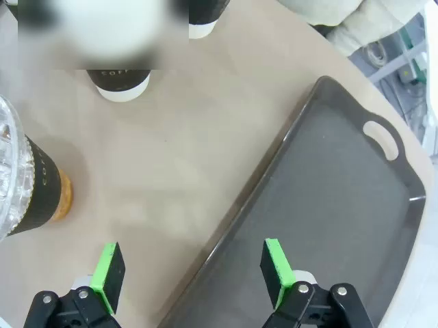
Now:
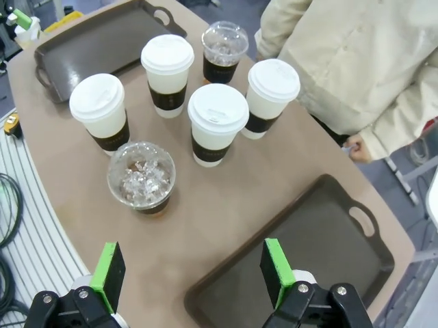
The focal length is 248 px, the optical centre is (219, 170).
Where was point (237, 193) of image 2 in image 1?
[189, 132]
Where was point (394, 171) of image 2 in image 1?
hidden
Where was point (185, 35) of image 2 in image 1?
out of view
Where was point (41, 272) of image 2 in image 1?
out of view
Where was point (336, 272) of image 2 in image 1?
[363, 222]
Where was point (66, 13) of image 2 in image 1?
out of view
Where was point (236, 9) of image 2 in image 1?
out of view
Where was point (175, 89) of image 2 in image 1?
out of view
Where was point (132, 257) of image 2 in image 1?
hidden
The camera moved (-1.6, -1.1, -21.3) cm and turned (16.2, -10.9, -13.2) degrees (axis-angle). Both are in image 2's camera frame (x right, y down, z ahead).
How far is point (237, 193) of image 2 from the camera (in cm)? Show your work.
Same point in image 1: (189, 132)
Lens distortion: small
Without the rotation = (189, 132) rotated by (-16.2, 10.9, 13.2) degrees = (238, 202)
Shift in y = 202 − 193 = 9 px, too small to triangulate
Estimated depth ≈ 47.5 cm
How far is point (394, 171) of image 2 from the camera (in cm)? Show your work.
Same point in image 1: hidden, so can't triangulate
Estimated depth ≈ 166.7 cm
